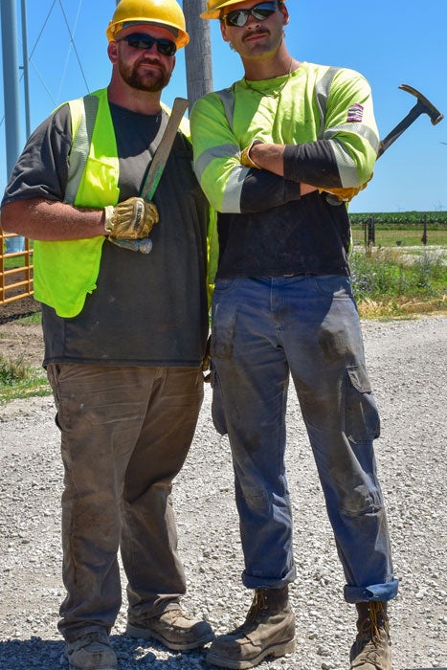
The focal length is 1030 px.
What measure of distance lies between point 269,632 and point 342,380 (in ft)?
3.30

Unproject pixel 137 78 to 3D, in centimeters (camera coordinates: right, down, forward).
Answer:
(-31, -93, 371)

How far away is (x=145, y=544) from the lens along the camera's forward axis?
4.07 m

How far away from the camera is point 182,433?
158 inches

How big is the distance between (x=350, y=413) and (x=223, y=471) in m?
2.85

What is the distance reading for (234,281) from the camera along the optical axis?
12.0 ft

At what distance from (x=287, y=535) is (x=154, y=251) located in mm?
1141

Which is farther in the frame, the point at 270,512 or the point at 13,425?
the point at 13,425

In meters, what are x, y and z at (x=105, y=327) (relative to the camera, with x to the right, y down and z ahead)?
(-0.42, -0.03, 3.65)

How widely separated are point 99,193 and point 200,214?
44 centimetres

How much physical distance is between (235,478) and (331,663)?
78cm

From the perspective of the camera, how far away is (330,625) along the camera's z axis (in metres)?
4.24

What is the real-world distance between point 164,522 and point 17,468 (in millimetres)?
2483

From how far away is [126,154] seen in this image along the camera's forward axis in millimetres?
3711

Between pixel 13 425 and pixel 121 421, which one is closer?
pixel 121 421

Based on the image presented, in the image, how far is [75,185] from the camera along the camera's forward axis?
3.65 m

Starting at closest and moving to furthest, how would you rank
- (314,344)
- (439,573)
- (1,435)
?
(314,344)
(439,573)
(1,435)

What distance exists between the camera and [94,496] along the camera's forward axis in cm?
370

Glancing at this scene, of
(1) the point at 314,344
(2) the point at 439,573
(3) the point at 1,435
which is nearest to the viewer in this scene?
(1) the point at 314,344

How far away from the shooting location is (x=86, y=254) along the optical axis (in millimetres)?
3645

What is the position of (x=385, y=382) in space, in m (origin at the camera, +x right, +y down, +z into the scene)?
(1.39, 0.41, 8.98)

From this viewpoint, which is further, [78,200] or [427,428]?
[427,428]

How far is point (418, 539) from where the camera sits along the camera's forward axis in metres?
5.32
